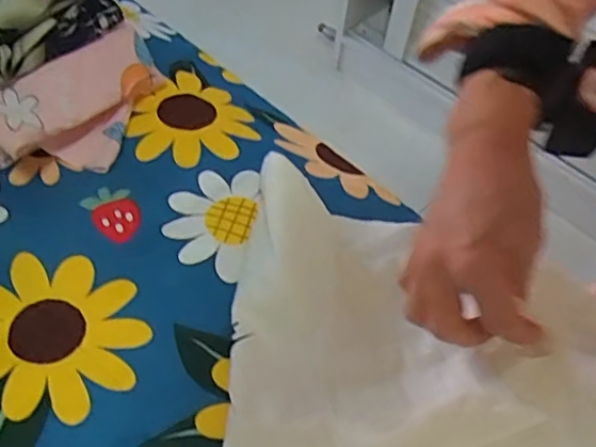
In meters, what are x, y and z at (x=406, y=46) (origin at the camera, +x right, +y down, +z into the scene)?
(0.219, -0.364, 1.302)

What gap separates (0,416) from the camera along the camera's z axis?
0.44 m

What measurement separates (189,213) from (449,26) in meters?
0.28

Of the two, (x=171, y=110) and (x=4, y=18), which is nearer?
(x=4, y=18)

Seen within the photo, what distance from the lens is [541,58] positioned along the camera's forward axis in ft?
1.28

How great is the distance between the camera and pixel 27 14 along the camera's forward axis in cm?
53.5

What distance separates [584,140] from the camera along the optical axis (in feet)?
1.33

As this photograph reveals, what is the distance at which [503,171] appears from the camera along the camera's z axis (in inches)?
15.06

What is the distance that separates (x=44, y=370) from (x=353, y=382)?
0.24 m

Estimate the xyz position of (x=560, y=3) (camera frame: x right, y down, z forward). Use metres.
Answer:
(0.153, -0.130, 0.386)

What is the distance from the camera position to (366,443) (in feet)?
1.34

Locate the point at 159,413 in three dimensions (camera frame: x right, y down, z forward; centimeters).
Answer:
(-10.6, 14.5, 45.4)

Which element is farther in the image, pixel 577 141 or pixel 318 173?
pixel 318 173

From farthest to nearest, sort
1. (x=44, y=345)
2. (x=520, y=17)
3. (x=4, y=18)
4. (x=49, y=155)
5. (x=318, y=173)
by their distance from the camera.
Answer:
(x=318, y=173) → (x=49, y=155) → (x=4, y=18) → (x=44, y=345) → (x=520, y=17)

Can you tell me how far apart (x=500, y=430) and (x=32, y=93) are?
0.48 meters

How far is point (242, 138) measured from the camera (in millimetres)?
642

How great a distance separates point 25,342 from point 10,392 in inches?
1.61

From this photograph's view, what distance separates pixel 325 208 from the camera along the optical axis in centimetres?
56.7

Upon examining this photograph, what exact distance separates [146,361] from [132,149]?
229mm

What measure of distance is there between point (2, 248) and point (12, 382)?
13.1 centimetres

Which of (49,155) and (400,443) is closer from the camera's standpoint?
(400,443)

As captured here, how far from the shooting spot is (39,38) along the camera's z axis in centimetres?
54.9

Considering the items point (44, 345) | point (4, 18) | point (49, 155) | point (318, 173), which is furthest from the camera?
point (318, 173)
